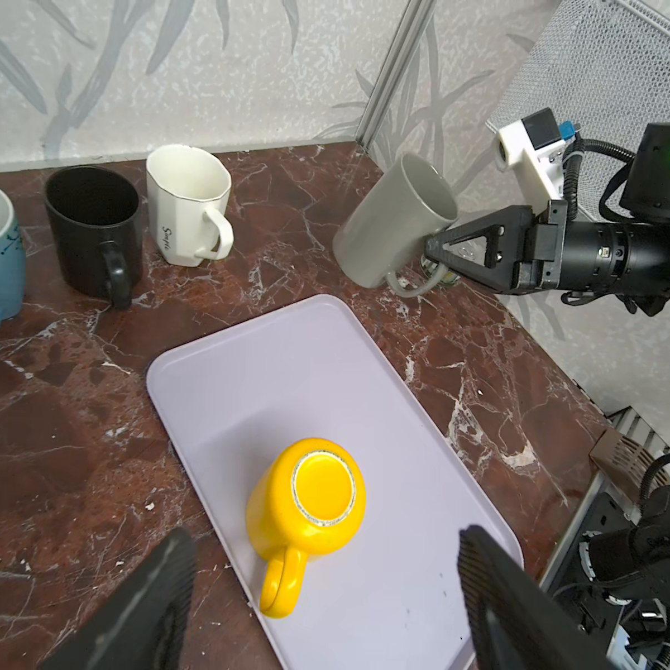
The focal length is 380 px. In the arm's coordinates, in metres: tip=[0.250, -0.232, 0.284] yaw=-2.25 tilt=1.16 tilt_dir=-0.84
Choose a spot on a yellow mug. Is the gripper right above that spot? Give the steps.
Yellow mug: pixel (309, 496)
Where the gripper would land: (202, 621)
Offset right in the picture ≈ 0.053 m
Offset up in the picture ≈ 0.066 m
Picture right, in the arm's axes = (cos(yaw), sin(yaw)) = (cos(-2.25), sin(-2.25)) = (-0.628, -0.778)
Picture up, in the arm's axes = (-sin(yaw), cos(yaw)) = (0.778, -0.628)
Move = offset right · picture right + offset up · picture up = 0.053 · (-0.628, -0.778) + 0.066 · (0.778, -0.628) = (0.018, -0.083) m
Target = tip + move = (0.250, -0.232) + (0.018, -0.083) = (0.268, -0.315) m
Distance to move = √(0.018² + (-0.083)²) = 0.085 m
Lined up (within 0.02 m)? 0.085 ≥ 0.02, so no
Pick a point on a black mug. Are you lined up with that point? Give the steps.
Black mug: pixel (92, 201)
Where the gripper would land: (202, 621)
Offset right in the picture ≈ -0.181 m
Offset up in the picture ≈ 0.327 m
Picture right, in the arm's axes = (cos(yaw), sin(yaw)) = (cos(-2.25), sin(-2.25)) = (-0.628, -0.778)
Picture up, in the arm's axes = (-sin(yaw), cos(yaw)) = (0.778, -0.628)
Move = offset right · picture right + offset up · picture up = -0.181 · (-0.628, -0.778) + 0.327 · (0.778, -0.628) = (0.368, -0.065) m
Target = tip + move = (0.250, -0.232) + (0.368, -0.065) = (0.618, -0.297) m
Distance to move = √(0.368² + (-0.065)²) = 0.374 m
Lined up (within 0.02 m)? 0.374 ≥ 0.02, so no
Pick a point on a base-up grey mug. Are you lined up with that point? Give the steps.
Base-up grey mug: pixel (405, 210)
Where the gripper would land: (202, 621)
Offset right in the picture ≈ 0.104 m
Offset up in the picture ≈ 0.275 m
Picture right, in the arm's axes = (cos(yaw), sin(yaw)) = (cos(-2.25), sin(-2.25)) = (-0.628, -0.778)
Picture up, in the arm's axes = (-sin(yaw), cos(yaw)) = (0.778, -0.628)
Move = offset right · picture right + offset up · picture up = 0.104 · (-0.628, -0.778) + 0.275 · (0.778, -0.628) = (0.149, -0.254) m
Target = tip + move = (0.250, -0.232) + (0.149, -0.254) = (0.399, -0.486) m
Distance to move = √(0.149² + (-0.254)²) = 0.294 m
Lined up (within 0.02 m)? 0.294 ≥ 0.02, so no
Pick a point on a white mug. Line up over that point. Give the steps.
White mug: pixel (190, 180)
Where the gripper would land: (202, 621)
Offset right in the picture ≈ -0.098 m
Offset up in the picture ≈ 0.381 m
Picture right, in the arm's axes = (cos(yaw), sin(yaw)) = (cos(-2.25), sin(-2.25)) = (-0.628, -0.778)
Picture up, in the arm's axes = (-sin(yaw), cos(yaw)) = (0.778, -0.628)
Move = offset right · picture right + offset up · picture up = -0.098 · (-0.628, -0.778) + 0.381 · (0.778, -0.628) = (0.358, -0.163) m
Target = tip + move = (0.250, -0.232) + (0.358, -0.163) = (0.608, -0.395) m
Distance to move = √(0.358² + (-0.163)²) = 0.393 m
Lined up to begin with (within 0.02 m)? 0.393 ≥ 0.02, so no
